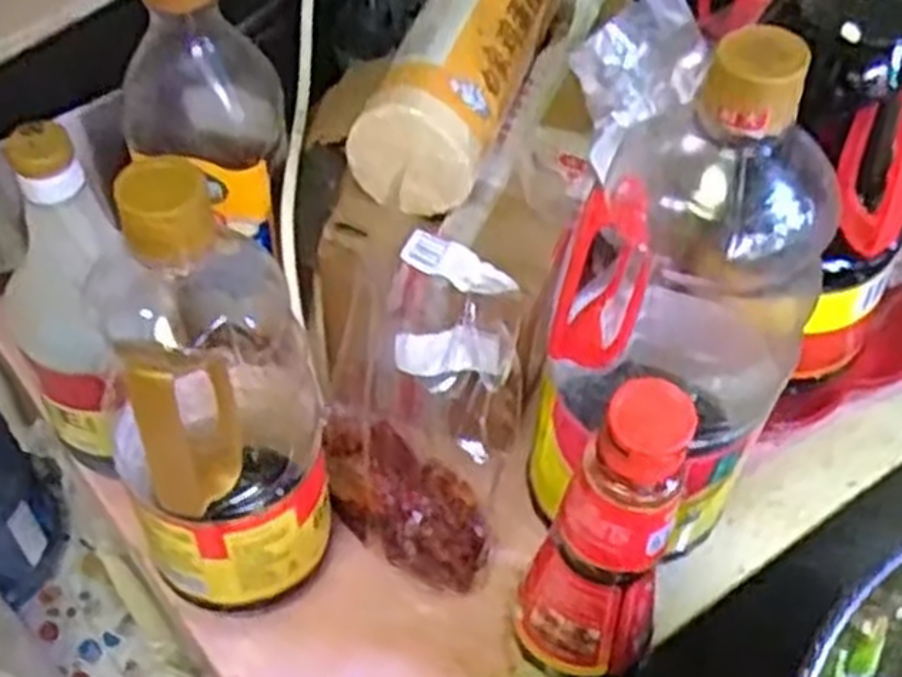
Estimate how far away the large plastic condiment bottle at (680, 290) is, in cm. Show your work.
Endpoints: (792, 33), (545, 520)
Real size: about 25.1 cm
Size in pixels = sqrt((792 - 545)^2 + (520 - 33)^2) = 546 px
Focal length: about 1050 px
Distance from the camera = focal length * real size / size in pixels = 1050 * 25.1 / 546 = 48.3 cm
